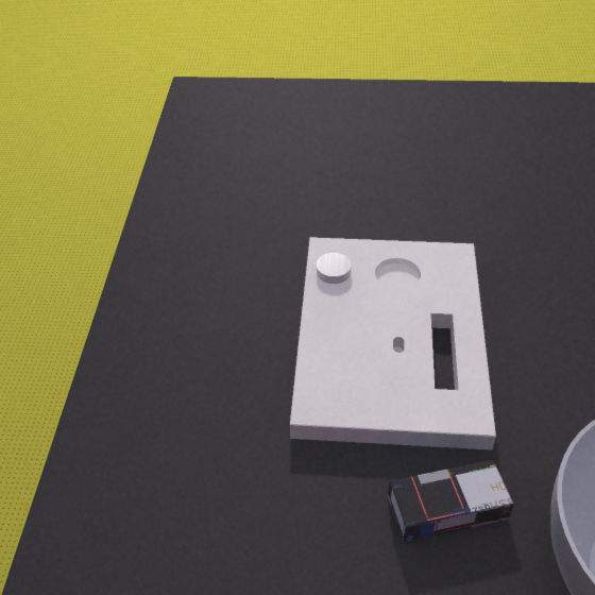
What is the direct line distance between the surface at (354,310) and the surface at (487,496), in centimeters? 15 centimeters
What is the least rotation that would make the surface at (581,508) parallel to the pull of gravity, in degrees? 38 deg
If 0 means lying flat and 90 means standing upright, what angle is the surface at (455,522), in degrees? 89 deg
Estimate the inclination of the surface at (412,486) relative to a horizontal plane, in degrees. 0 deg
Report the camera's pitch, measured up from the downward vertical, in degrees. 45 deg
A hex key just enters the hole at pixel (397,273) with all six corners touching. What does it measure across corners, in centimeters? 3 centimeters
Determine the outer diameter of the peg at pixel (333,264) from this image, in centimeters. 2 centimeters
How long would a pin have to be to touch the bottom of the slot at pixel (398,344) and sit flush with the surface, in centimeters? 1 centimeter
